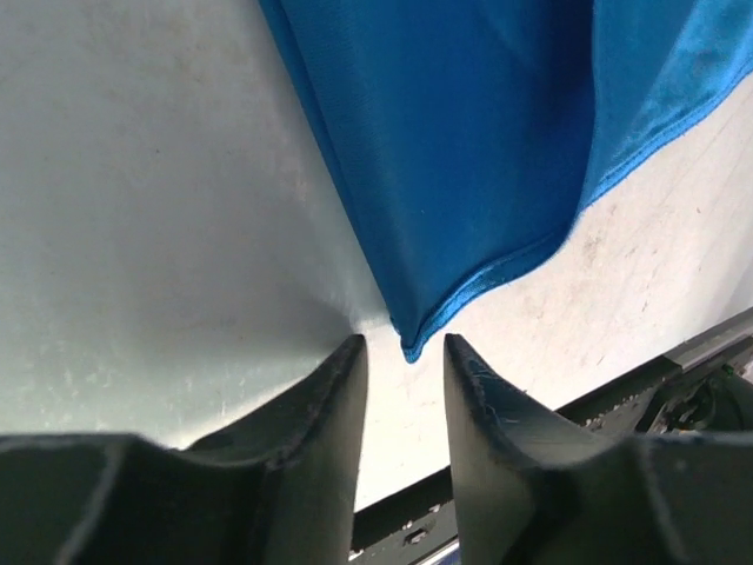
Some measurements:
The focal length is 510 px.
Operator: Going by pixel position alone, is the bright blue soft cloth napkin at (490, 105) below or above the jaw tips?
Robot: above
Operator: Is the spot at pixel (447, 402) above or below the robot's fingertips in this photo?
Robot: below
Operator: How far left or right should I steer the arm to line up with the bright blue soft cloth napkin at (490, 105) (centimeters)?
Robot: right by 2.4
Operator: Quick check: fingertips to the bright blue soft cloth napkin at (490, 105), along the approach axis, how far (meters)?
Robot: 0.039
